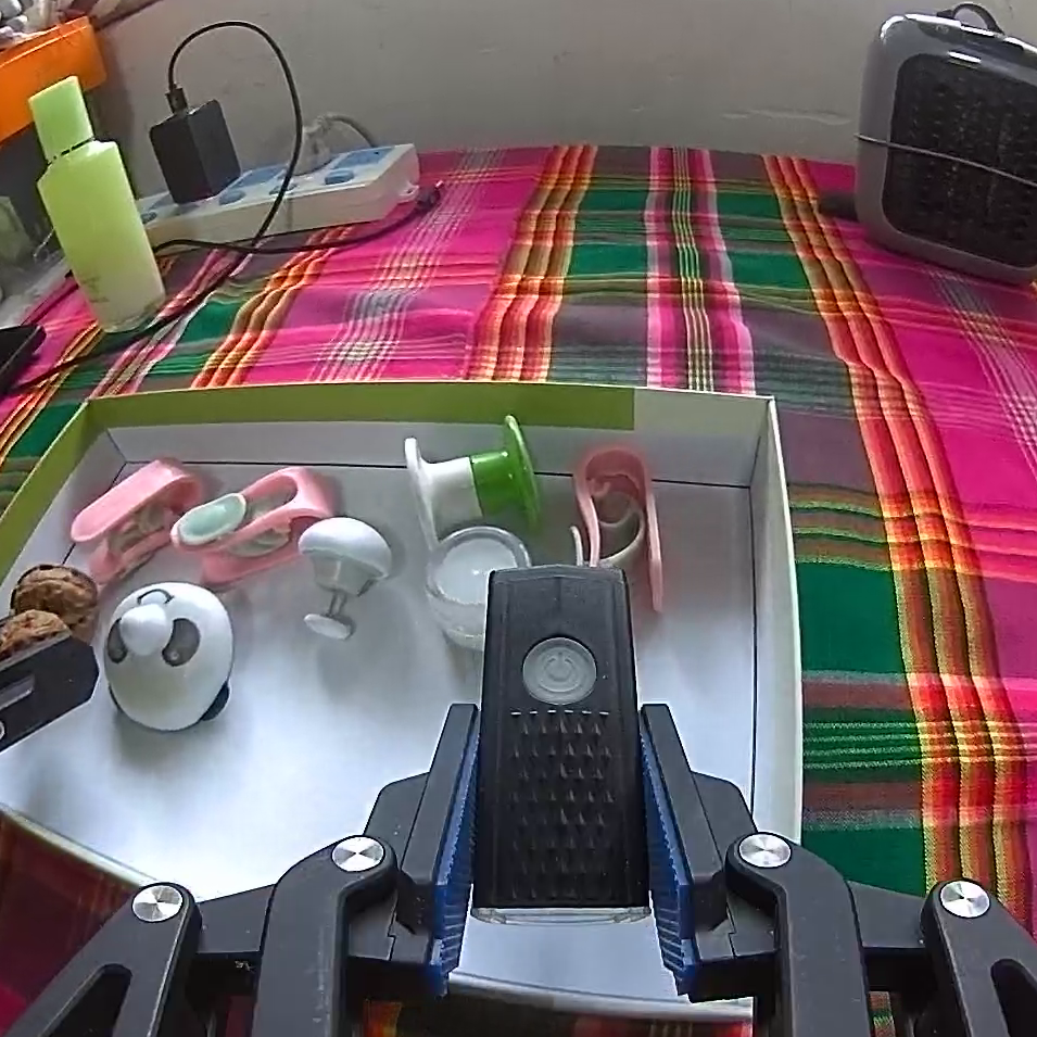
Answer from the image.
Does the grey heater at pixel (975, 121) fall short of being as close to the camera as the black remote at pixel (558, 758)?
Answer:
yes
At a constant speed, which of the black remote at pixel (558, 758) or the green bottle at pixel (88, 194) would the camera reach later if heading straight for it?
Answer:
the green bottle
A vertical partition drawn in the image halfway between the black remote at pixel (558, 758) and the green bottle at pixel (88, 194) splits the picture in two. Which part holds the green bottle at pixel (88, 194): right or left?
Answer:
left
Suppose a detector swapped the horizontal pixel positions of the black remote at pixel (558, 758) and the grey heater at pixel (975, 121), with x growing rightward. Would the x-value it gives the black remote at pixel (558, 758) be too large or too small?
Answer:
too large
Suppose the green bottle at pixel (88, 194) and a cup placed at the exact middle of the image trade positions. Which way does the green bottle at pixel (88, 194) travel, left or right?
Answer:
right
